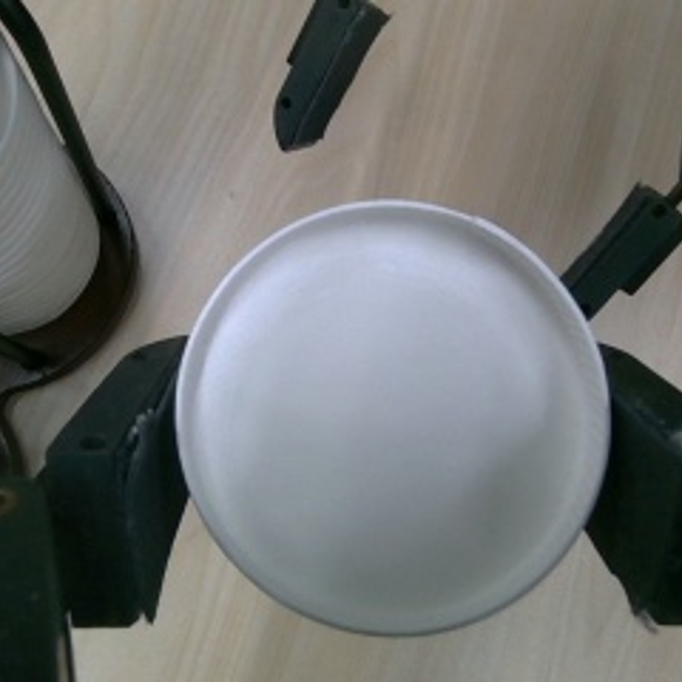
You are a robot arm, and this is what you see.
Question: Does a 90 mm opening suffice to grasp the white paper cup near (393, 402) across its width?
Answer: yep

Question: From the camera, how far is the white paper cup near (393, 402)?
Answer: approx. 86 mm

